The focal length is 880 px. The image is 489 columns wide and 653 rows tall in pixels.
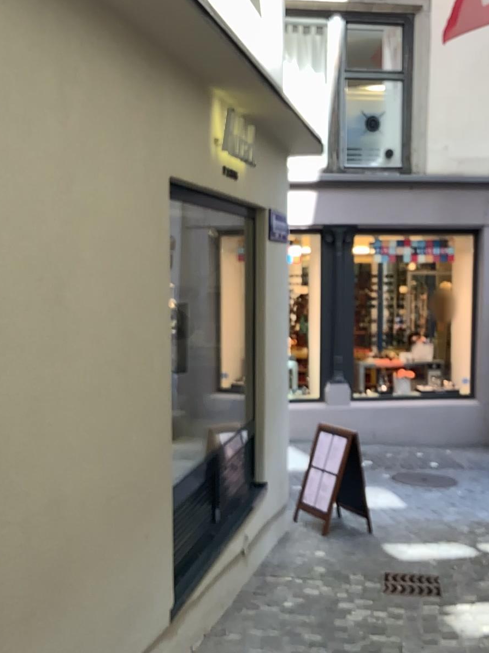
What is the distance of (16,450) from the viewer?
8.03 ft

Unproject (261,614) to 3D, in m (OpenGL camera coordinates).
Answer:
(0.10, -1.56, -4.78)

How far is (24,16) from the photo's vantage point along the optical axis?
2.46m

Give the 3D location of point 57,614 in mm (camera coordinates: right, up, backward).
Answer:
(-570, -880, -2729)

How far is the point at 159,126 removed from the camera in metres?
3.66

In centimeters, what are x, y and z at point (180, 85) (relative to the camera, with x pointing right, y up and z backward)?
(-28, 106, -394)

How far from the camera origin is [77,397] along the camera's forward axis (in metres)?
2.88

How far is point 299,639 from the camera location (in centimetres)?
443

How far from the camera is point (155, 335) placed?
347cm

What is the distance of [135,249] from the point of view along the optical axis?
3.35 metres

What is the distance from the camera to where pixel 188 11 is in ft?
9.85

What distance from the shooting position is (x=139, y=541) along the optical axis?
352 centimetres
